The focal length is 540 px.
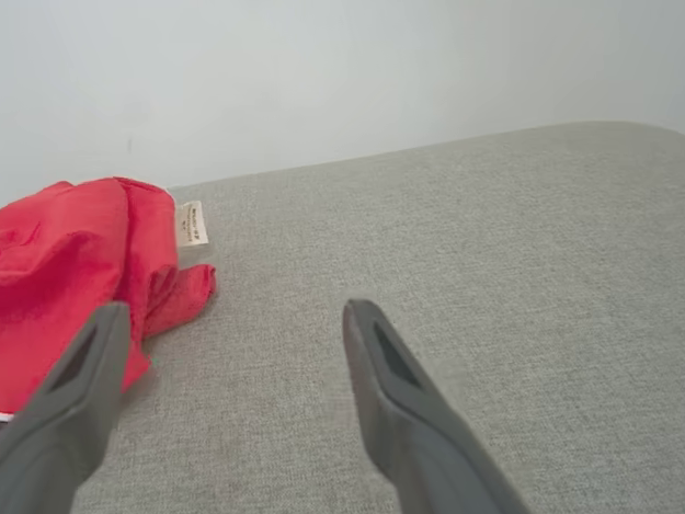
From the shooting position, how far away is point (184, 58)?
544 mm

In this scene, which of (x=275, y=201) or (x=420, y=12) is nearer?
(x=275, y=201)

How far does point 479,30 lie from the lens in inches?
22.71

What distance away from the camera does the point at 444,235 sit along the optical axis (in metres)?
0.313

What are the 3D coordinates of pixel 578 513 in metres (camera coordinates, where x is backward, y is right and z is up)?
(-0.172, 0.074, -0.081)

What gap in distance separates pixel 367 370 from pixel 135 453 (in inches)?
5.61

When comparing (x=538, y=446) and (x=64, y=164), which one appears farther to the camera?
(x=64, y=164)

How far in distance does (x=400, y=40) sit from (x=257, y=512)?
507mm

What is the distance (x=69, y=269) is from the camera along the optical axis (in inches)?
8.15

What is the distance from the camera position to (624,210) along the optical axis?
0.328 meters

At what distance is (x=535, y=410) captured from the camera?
0.672 feet

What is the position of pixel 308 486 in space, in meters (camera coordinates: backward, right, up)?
(-0.180, -0.011, -0.080)

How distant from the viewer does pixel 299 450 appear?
0.630ft

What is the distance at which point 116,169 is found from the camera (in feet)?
1.902

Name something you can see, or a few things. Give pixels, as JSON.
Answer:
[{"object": "small pale label", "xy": [194, 225]}]

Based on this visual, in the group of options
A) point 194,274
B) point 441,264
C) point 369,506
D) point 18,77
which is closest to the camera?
point 369,506

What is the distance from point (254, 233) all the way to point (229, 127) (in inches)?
11.26

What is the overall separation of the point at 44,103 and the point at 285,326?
0.452 meters
